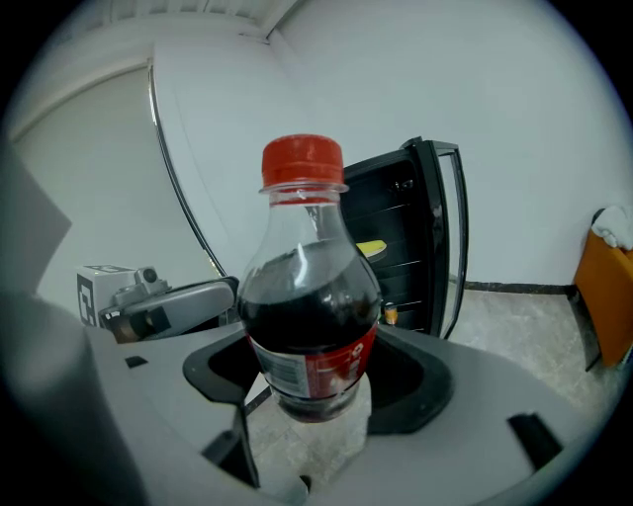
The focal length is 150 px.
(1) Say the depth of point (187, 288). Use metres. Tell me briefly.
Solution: 0.093m from the camera.
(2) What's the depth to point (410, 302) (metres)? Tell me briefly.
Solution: 0.695m from the camera.
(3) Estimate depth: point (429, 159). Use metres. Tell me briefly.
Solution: About 0.287m.
